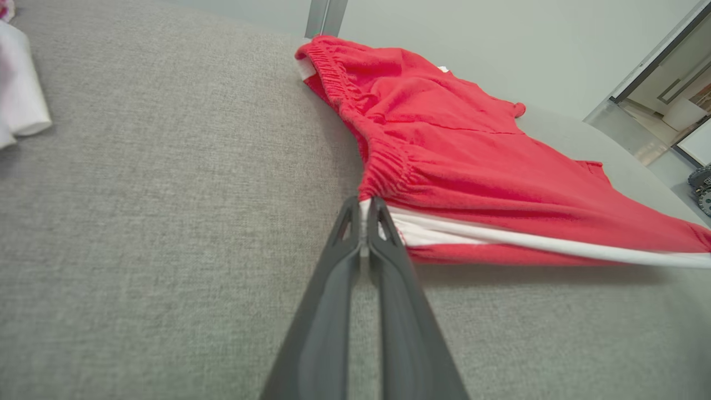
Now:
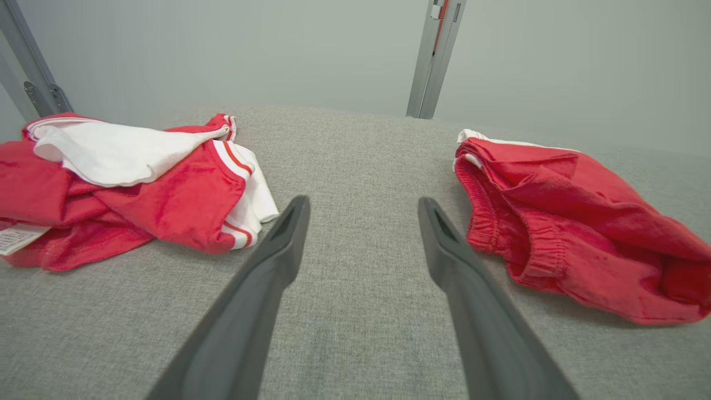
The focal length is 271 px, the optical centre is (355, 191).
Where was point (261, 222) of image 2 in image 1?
[15, 134]
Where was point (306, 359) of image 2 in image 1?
[65, 333]
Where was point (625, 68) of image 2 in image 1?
[510, 26]
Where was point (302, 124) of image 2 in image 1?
[136, 15]
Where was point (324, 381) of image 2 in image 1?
[93, 362]
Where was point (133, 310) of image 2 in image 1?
out of view
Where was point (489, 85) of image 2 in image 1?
[391, 22]
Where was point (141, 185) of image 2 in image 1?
out of view
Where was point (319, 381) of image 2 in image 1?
[84, 363]
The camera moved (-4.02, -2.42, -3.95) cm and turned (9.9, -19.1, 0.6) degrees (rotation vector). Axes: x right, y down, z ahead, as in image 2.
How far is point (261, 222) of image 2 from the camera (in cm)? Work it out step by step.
Same point in image 1: (15, 134)
Lens distortion: too large to triangulate
Depth by eye ≈ 20.3 cm
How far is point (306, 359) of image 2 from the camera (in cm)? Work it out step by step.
Same point in image 1: (65, 333)
Lens distortion: too large to triangulate
Depth by eye ≈ 14.3 cm
